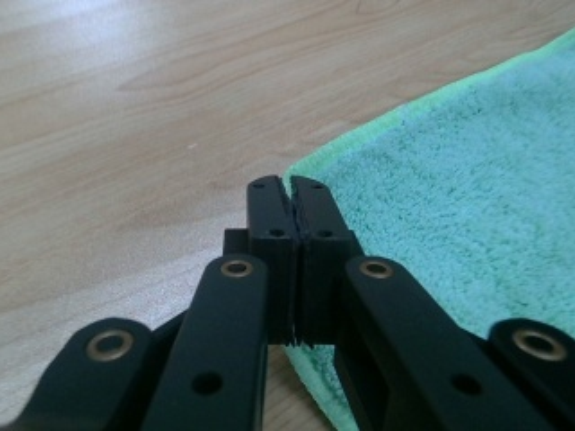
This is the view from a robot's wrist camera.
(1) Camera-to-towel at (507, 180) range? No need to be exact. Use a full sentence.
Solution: In camera coordinates, the towel at (507, 180) has a depth of 0.16m.
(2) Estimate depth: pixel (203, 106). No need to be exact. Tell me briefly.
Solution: The estimated depth of pixel (203, 106) from the camera is 0.15m.
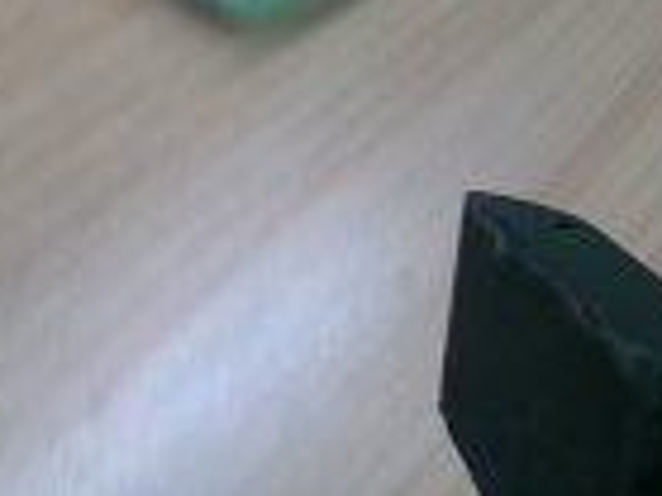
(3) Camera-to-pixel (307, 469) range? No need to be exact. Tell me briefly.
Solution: In camera coordinates, pixel (307, 469) has a depth of 0.15m.
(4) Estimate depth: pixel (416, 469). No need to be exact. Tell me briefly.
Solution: The estimated depth of pixel (416, 469) from the camera is 0.15m.
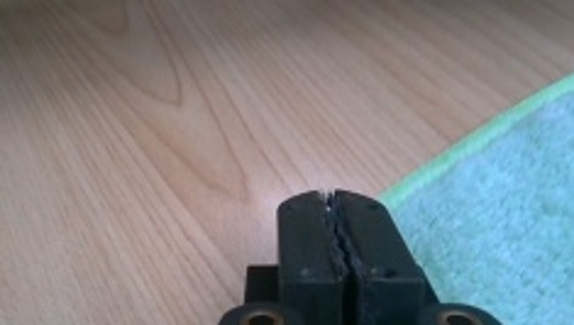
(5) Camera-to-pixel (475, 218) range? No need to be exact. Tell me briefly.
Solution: In camera coordinates, pixel (475, 218) has a depth of 0.13m.
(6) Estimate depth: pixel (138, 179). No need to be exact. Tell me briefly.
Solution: The estimated depth of pixel (138, 179) from the camera is 0.14m.
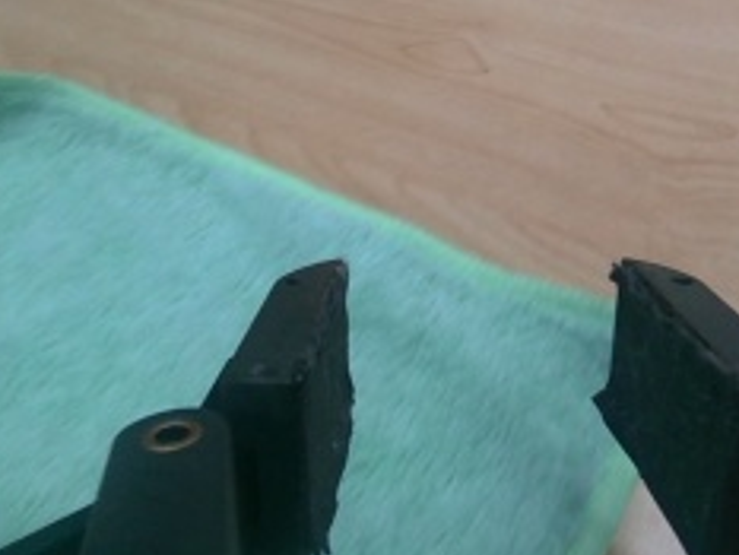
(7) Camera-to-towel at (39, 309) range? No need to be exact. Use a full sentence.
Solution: In camera coordinates, the towel at (39, 309) has a depth of 0.19m.
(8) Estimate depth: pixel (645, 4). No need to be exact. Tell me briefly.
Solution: The estimated depth of pixel (645, 4) from the camera is 0.21m.
